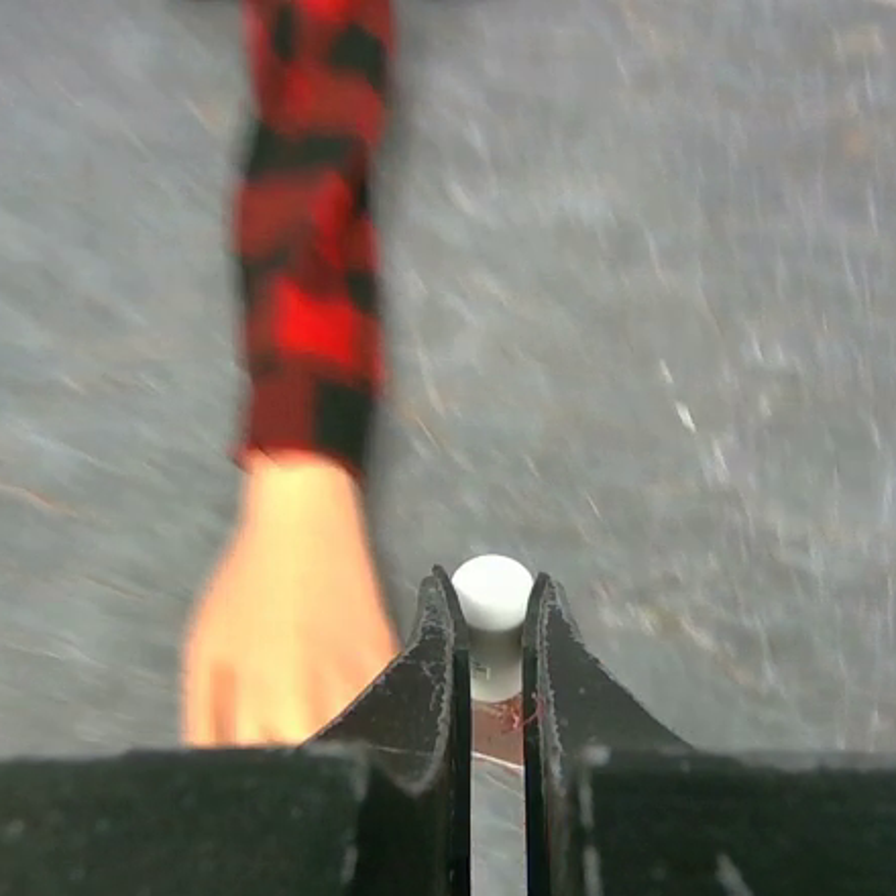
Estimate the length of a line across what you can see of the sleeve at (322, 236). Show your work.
Actual size: about 7.3 cm
Edge pixels: (234, 233), (376, 238)
Size in pixels = sqrt((376 - 234)^2 + (238 - 233)^2) = 142 px
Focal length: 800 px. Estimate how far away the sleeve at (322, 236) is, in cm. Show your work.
Distance = focal length * actual size / size in pixels = 800 * 7.3 / 142 = 41.1 cm
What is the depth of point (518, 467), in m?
0.383
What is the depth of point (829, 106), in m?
0.474
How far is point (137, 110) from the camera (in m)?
0.499
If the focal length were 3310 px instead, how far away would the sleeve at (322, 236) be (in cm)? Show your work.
Distance = focal length * actual size / size in pixels = 3310 * 7.3 / 142 = 170.2 cm
